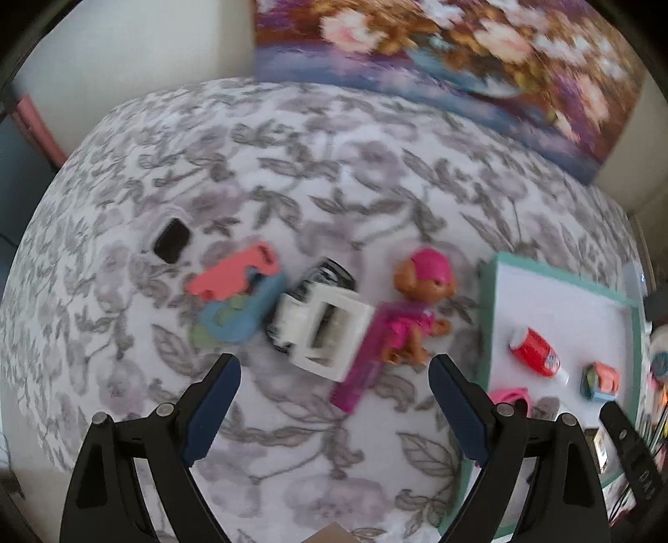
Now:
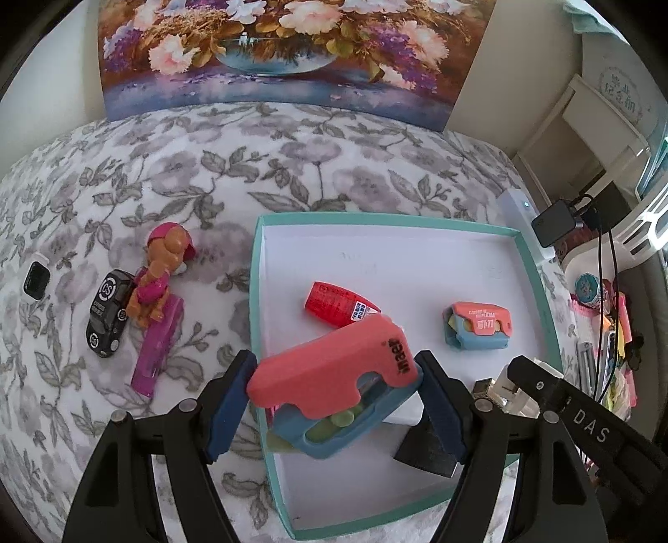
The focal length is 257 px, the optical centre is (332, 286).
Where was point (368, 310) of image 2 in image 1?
[555, 359]
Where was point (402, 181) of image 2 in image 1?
[568, 235]
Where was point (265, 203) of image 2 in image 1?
[479, 231]
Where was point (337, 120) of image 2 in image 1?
[516, 154]
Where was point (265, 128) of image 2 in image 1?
[461, 145]
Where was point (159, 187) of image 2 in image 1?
[362, 175]
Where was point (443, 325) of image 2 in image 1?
[581, 377]
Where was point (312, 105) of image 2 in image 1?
[492, 129]
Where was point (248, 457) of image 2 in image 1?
[430, 475]
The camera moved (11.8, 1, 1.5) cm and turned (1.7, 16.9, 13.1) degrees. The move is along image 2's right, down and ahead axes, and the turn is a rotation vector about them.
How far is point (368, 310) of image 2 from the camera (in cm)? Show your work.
In image 1: (555, 359)
Lens distortion: too large to triangulate
Estimated depth ≈ 17.7 cm
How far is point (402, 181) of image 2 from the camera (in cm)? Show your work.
In image 1: (568, 235)
Lens distortion: too large to triangulate
Estimated depth ≈ 27.1 cm
